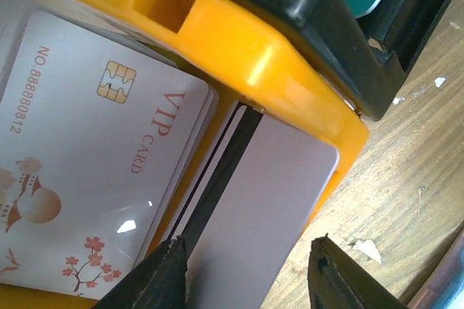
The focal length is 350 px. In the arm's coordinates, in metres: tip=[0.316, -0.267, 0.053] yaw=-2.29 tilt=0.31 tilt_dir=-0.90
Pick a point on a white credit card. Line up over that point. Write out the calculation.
White credit card: at (96, 120)
Going straight down, the gripper lands at: (247, 260)
Offset right in the image ≈ -0.044 m
Offset up in the image ≈ 0.037 m
Image right, in the arm's axes = (cos(yaw), sin(yaw)) = (cos(-2.29), sin(-2.29)) = (-0.659, -0.752)
Image up, in the arm's axes = (-sin(yaw), cos(yaw)) = (0.752, -0.659)
Move = offset right × image right + offset up × image up = -0.044 × (-0.659, -0.752) + 0.037 × (0.752, -0.659) = (0.057, 0.009) m
New position = tip + move = (0.316, -0.267) + (0.057, 0.009) = (0.373, -0.258) m
Length of the move = √(0.057² + 0.009²) = 0.058 m
Already lined up (within 0.02 m)? 0.058 ≥ 0.02, so no
